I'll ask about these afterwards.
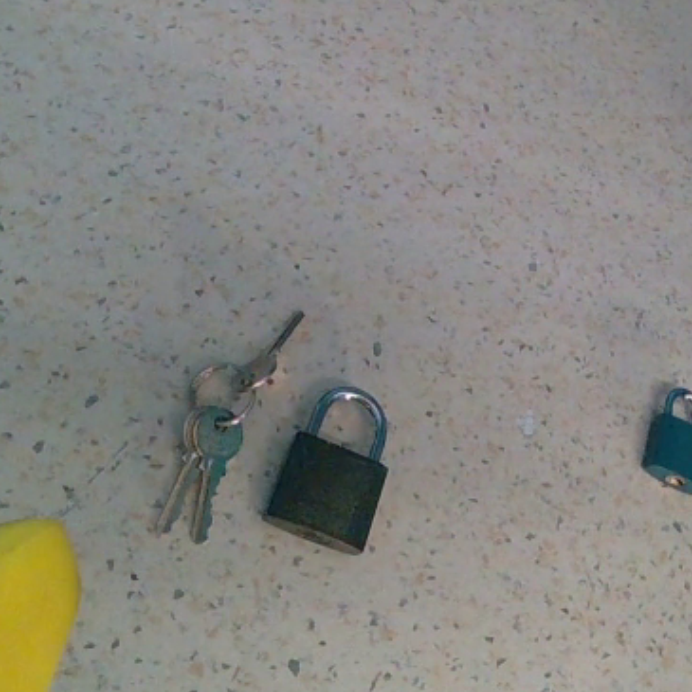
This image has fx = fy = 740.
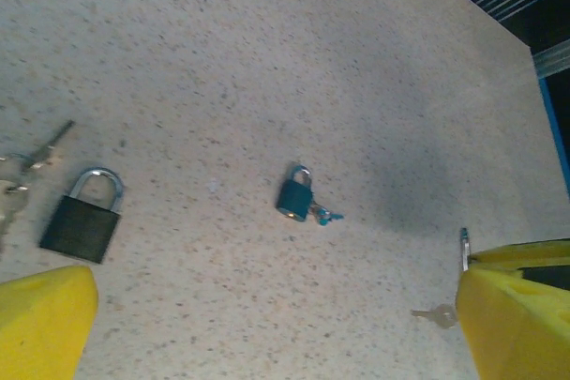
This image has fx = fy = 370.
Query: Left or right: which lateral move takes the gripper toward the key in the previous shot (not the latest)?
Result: left
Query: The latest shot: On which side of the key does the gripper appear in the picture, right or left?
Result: right
